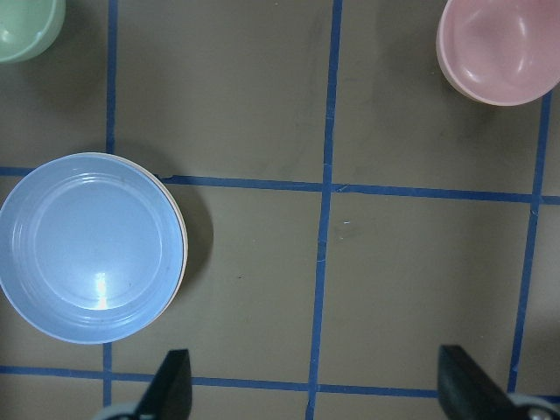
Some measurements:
how far ahead of the gripper tips is the cream-white plate at (185,254) along its axis
Roughly is fine. Don't use digits.
Answer:
twenty-eight centimetres
How far sideways must you move the gripper to be aligned with the cream-white plate at (185,254)? Roughly is fine. Don't use digits.
Answer:
twelve centimetres left
